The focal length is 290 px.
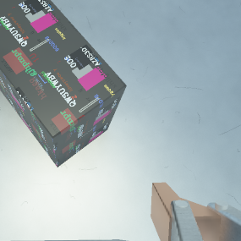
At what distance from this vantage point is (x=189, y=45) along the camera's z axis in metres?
0.31

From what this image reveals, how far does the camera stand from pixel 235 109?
0.30m

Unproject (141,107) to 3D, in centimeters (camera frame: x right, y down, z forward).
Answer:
(1.9, -1.2, 28.0)

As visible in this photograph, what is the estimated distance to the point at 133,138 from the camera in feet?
0.88

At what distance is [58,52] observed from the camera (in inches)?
7.04

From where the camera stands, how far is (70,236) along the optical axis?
0.768 feet

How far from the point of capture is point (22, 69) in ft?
0.56

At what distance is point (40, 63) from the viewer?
174 mm

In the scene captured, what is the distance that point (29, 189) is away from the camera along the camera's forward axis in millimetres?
239

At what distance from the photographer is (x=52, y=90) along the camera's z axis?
17.0 centimetres
